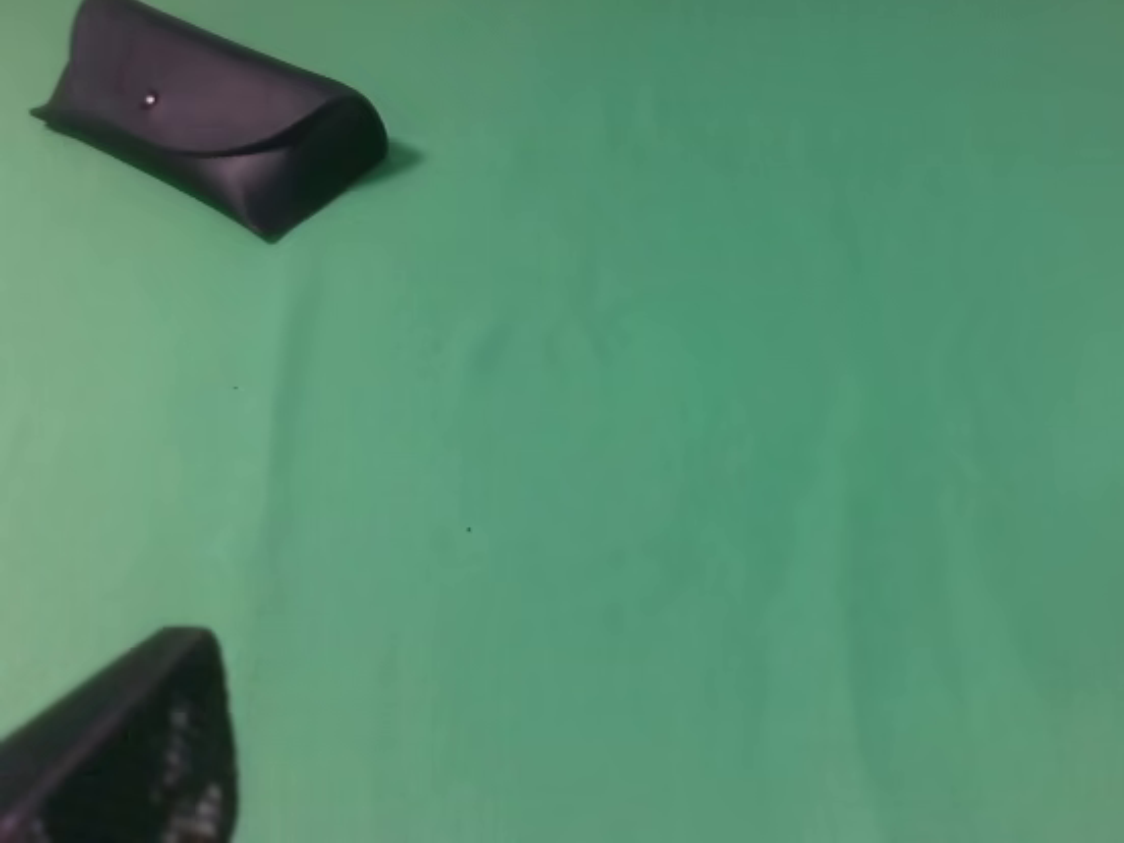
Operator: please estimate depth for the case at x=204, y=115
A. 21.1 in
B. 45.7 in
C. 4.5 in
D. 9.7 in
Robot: A.
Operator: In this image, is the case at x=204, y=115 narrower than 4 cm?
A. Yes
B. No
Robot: B.
